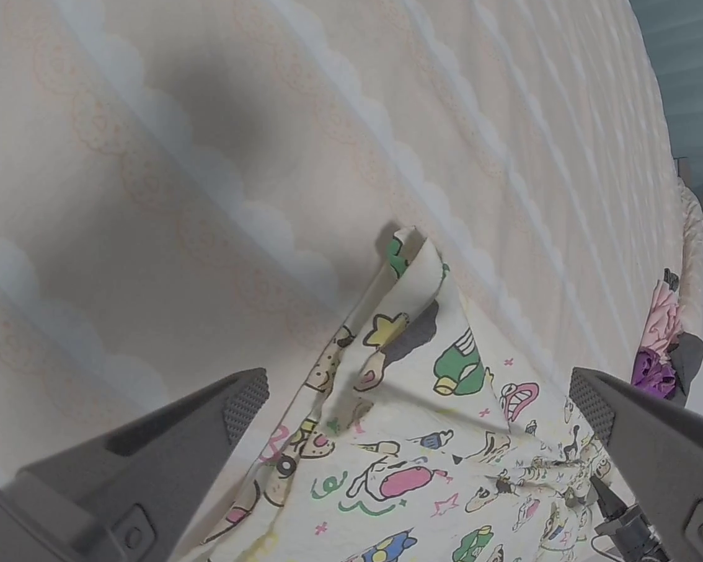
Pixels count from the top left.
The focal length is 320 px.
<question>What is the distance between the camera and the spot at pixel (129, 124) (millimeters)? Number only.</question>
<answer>99</answer>
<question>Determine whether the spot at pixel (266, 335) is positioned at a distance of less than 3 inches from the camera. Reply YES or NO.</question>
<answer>NO</answer>
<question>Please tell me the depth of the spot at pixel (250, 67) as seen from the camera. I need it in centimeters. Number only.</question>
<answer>12</answer>
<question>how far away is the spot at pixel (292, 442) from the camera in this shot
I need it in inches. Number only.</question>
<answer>6</answer>
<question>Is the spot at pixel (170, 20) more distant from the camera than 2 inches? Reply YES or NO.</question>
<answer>YES</answer>
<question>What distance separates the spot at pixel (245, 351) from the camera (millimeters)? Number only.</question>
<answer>133</answer>
